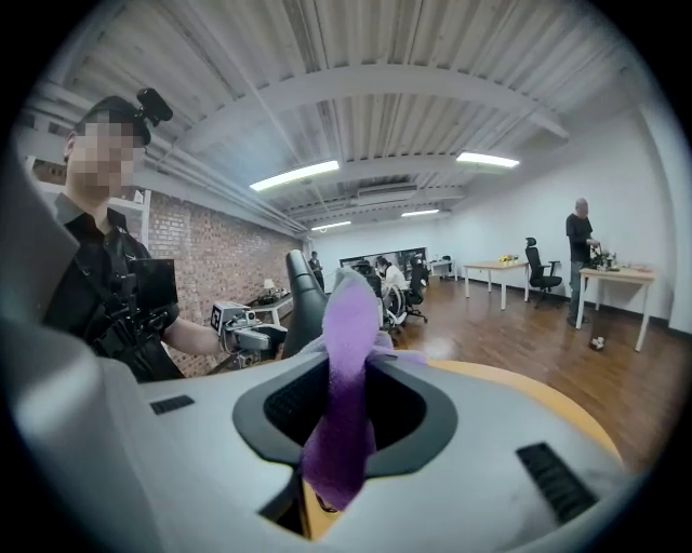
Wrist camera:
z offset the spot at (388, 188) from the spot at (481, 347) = 6 feet
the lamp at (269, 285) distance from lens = 10 feet
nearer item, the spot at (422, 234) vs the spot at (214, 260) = The spot at (214, 260)
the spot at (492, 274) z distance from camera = 11 feet
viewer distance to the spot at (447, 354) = 5 feet
